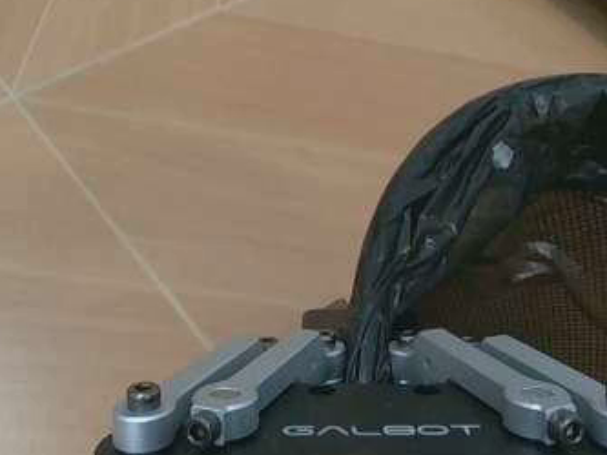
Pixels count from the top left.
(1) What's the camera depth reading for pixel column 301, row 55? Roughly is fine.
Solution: 63cm.
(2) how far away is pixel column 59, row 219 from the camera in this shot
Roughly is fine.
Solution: 51cm.
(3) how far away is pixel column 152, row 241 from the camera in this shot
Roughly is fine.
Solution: 51cm.
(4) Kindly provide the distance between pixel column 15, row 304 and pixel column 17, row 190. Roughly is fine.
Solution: 9cm.
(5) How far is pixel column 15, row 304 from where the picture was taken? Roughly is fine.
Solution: 47cm.
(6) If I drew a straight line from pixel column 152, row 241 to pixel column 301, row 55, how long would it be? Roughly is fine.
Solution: 23cm.
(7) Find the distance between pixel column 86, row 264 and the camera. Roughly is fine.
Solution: 49cm.
